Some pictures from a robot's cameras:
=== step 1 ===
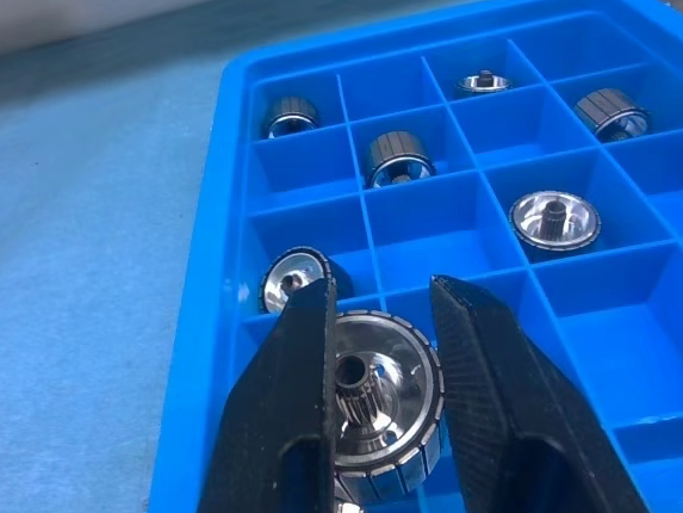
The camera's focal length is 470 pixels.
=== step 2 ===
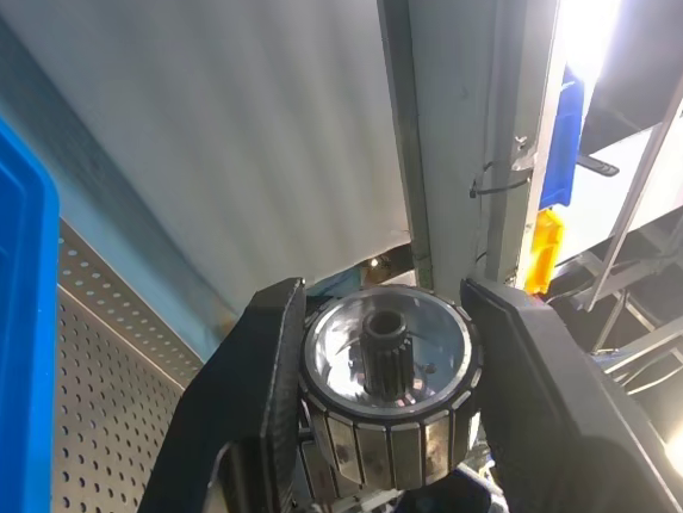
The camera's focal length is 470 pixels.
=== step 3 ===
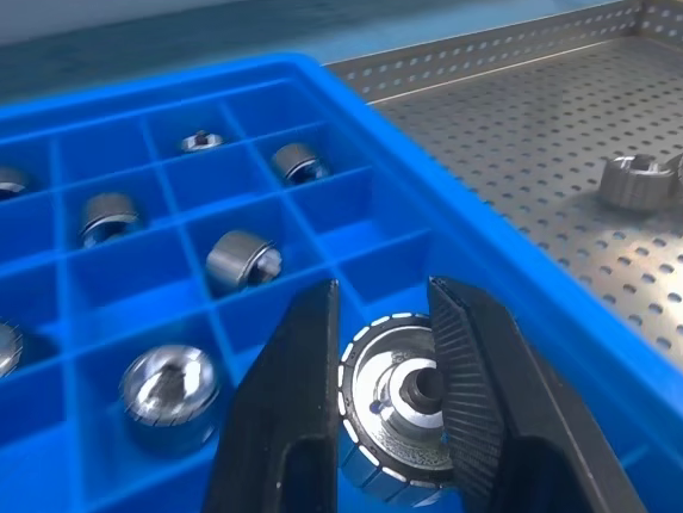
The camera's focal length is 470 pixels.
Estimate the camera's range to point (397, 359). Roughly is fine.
101 millimeters

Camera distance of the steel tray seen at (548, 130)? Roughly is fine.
352 millimeters

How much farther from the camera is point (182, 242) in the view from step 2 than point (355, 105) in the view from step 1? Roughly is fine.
510 millimeters

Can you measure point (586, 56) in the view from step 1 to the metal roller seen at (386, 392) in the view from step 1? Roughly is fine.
246 millimeters

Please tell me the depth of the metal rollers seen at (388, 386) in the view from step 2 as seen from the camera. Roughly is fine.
80 millimeters

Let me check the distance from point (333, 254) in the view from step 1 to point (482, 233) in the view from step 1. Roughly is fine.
68 millimeters

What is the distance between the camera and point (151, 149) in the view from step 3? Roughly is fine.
262 millimeters

